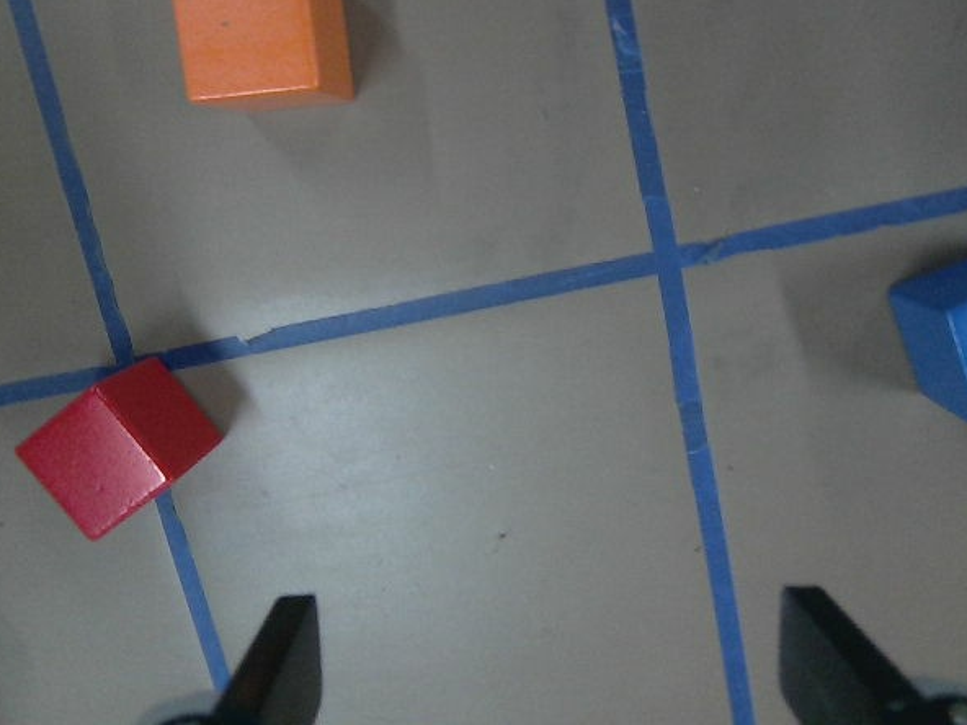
Operator: Is more or less of the red block located at (134, 431) found on the photo's left half than on its right half?
Robot: more
Operator: If a reach ended at the blue block located at (951, 309) instead of the red block located at (134, 431), which way must the arm go to fix it, right or left?
Robot: left
Operator: Sorting the image centre and the blue block located at (951, 309) by x descending, which comes first, the centre or the object?
Robot: the object
